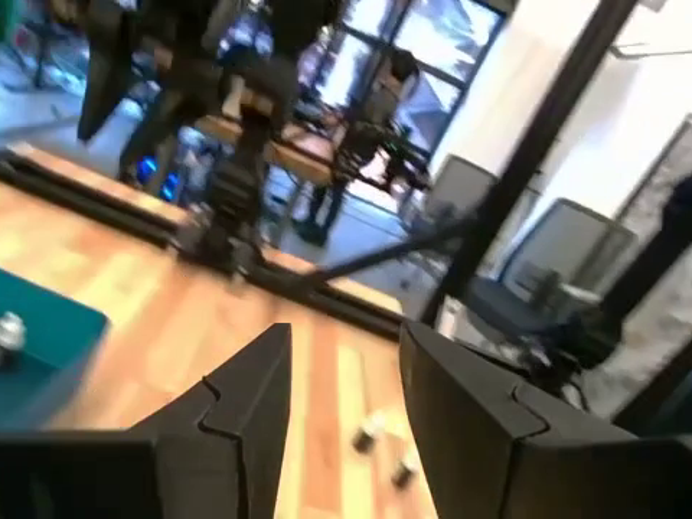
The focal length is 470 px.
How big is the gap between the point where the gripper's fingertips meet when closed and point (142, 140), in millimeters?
244

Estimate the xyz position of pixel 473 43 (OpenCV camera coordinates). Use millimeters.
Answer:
(1218, -2079, 4612)

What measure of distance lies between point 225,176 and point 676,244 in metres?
0.642

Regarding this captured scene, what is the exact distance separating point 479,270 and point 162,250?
48.9 centimetres

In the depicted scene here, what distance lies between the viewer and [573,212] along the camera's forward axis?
264.5 centimetres

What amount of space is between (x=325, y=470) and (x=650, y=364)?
2331mm

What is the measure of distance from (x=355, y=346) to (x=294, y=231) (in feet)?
9.325

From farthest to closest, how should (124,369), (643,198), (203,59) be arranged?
(643,198) > (124,369) > (203,59)

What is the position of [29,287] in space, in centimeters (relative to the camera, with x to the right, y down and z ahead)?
(-27.7, 2.5, 38.4)

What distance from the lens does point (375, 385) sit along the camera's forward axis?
2.070 ft

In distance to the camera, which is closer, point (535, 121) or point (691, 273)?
point (535, 121)

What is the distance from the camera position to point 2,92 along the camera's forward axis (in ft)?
12.066

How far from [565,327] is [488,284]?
1.958 meters

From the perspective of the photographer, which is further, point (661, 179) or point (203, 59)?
point (661, 179)

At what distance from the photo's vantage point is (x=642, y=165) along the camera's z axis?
10.579ft

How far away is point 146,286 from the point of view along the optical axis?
58.9cm

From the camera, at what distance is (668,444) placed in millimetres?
38

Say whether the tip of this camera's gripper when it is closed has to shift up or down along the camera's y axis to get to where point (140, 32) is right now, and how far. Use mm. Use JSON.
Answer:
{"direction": "up", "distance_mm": 169}

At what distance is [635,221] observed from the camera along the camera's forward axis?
113.98 inches

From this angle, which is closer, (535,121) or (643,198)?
(535,121)

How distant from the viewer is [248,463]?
0.207ft

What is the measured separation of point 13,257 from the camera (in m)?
0.514

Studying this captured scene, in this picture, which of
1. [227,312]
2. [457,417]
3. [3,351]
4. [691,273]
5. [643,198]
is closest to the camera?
[457,417]

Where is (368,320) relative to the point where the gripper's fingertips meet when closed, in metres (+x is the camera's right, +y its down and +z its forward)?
(0.034, 0.081, 0.666)

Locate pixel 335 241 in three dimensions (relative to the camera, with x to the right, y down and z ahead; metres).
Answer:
(-0.094, -0.141, 3.683)

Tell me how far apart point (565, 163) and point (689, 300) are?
211.8 centimetres

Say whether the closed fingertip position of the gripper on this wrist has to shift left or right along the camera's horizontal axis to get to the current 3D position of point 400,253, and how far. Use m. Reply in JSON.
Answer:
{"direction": "right", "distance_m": 0.081}
